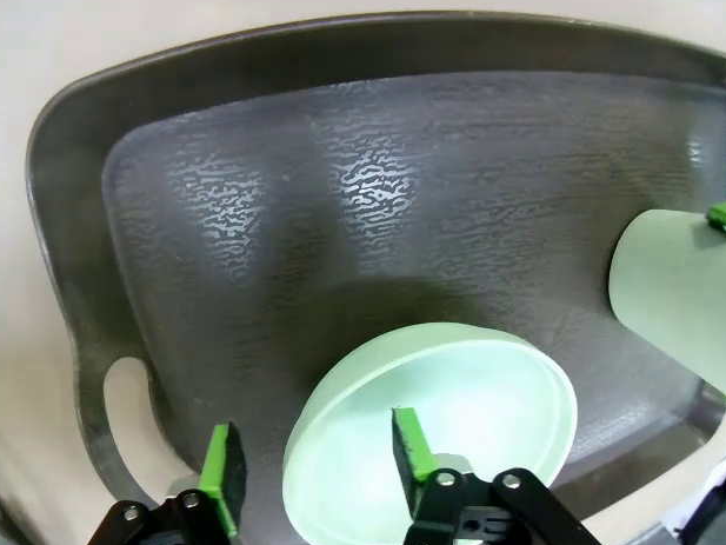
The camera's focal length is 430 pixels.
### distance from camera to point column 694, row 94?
Close to 17.7 centimeters.

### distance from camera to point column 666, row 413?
Close to 24.9 centimeters.

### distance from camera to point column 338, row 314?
Close to 17.2 centimeters.

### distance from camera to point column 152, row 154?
Close to 14.0 centimeters.

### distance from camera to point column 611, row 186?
Close to 18.1 centimeters.

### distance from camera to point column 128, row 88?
Close to 11.4 centimeters.

